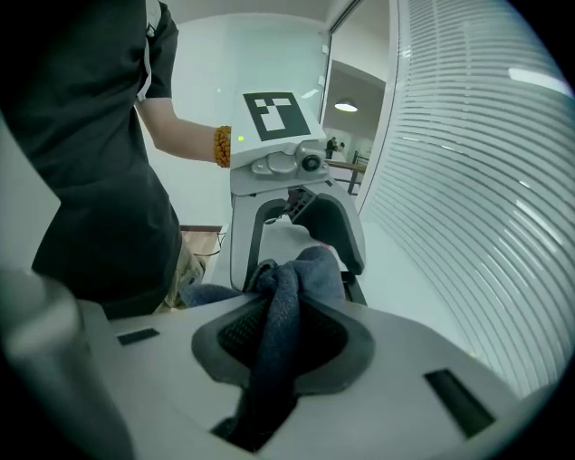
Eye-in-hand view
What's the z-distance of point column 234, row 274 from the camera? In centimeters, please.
Roughly 9.8 centimeters
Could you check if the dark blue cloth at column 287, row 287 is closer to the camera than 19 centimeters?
Yes
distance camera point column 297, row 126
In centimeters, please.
Roughly 10.3 centimeters
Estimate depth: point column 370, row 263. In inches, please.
Roughly 6.9 inches
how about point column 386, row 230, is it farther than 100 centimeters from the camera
No
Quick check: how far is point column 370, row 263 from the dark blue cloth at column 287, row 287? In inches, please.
Roughly 5.6 inches
